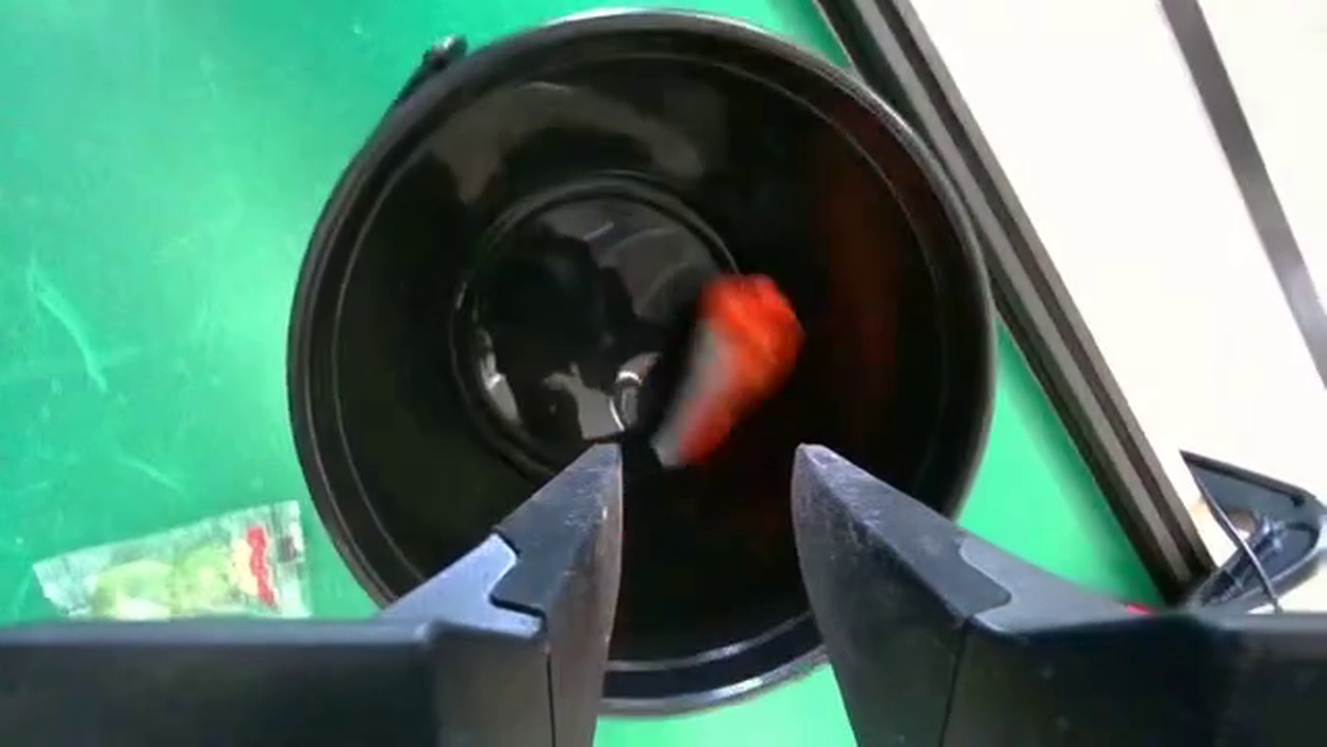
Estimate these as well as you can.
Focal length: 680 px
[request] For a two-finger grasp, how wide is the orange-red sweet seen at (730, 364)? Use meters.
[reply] About 0.033 meters
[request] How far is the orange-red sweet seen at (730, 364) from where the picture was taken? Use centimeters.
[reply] About 22.5 centimeters
